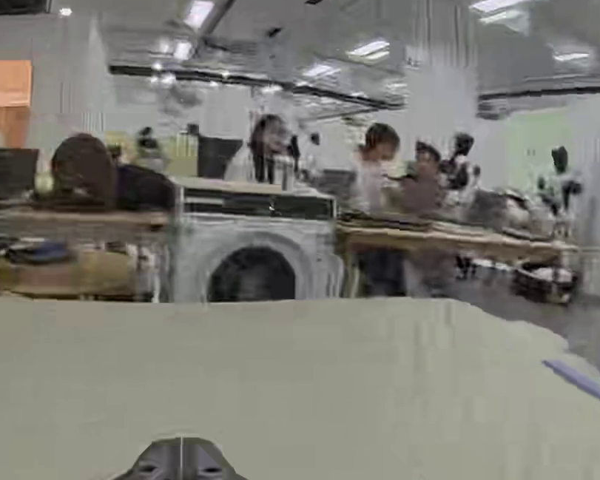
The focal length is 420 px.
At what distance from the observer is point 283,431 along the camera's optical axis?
563 millimetres

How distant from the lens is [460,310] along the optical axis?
1.29 meters

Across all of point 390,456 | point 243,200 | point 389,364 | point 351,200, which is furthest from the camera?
point 351,200

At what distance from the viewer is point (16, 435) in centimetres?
40.6

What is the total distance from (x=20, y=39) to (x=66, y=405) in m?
6.30

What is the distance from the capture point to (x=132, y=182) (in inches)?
55.99

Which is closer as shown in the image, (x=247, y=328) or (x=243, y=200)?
(x=247, y=328)

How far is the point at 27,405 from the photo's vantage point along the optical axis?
18.60 inches

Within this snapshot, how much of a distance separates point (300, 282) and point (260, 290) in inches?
6.27

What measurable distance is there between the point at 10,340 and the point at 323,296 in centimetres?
119.7

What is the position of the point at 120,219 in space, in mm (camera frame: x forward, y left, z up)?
(1300, 587, 73)

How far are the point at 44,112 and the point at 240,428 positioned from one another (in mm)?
6085

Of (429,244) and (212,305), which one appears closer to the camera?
(212,305)

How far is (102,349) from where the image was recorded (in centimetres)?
70.7

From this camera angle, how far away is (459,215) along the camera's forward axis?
246.4 cm

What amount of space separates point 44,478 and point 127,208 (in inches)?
46.68

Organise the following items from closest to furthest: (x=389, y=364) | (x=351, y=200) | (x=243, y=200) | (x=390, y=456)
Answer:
(x=390, y=456) < (x=389, y=364) < (x=243, y=200) < (x=351, y=200)

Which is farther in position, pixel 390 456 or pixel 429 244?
pixel 429 244

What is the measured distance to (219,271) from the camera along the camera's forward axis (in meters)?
1.48

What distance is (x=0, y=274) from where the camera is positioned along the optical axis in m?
1.43

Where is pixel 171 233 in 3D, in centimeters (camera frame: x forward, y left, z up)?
(145.2, 45.6, 2.6)

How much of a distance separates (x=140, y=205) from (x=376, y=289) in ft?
5.25

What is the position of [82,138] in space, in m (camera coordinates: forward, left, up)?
(1.269, 0.721, 0.359)
